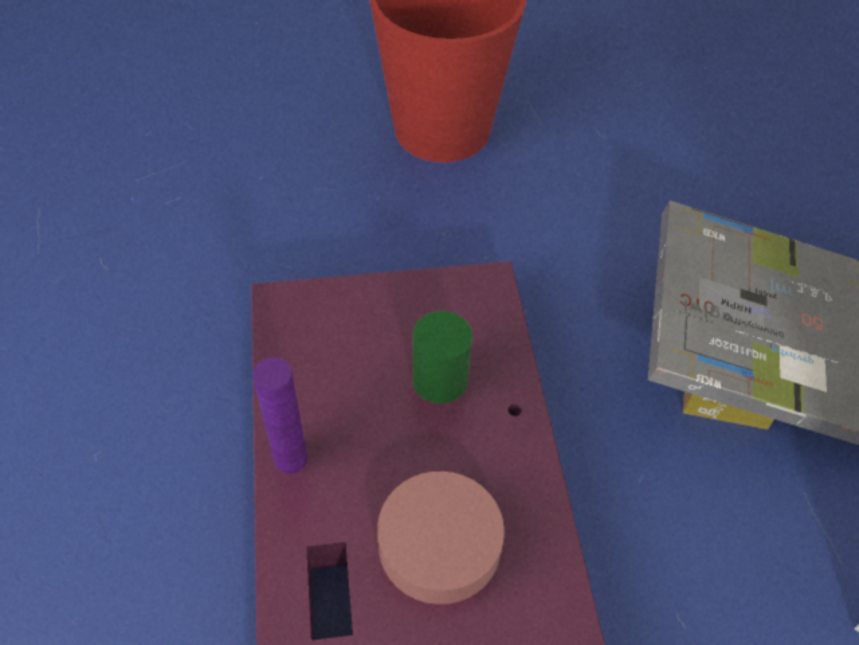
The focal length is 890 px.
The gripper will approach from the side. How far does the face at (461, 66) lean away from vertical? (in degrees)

8

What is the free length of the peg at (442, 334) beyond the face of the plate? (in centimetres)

3

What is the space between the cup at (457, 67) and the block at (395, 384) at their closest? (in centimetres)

9

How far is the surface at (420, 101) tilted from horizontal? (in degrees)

82

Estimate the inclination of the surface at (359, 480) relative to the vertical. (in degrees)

90

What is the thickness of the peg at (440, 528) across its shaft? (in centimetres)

5

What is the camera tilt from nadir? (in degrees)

37

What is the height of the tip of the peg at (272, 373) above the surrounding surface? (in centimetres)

6

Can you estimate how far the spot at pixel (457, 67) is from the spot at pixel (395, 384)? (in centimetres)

16

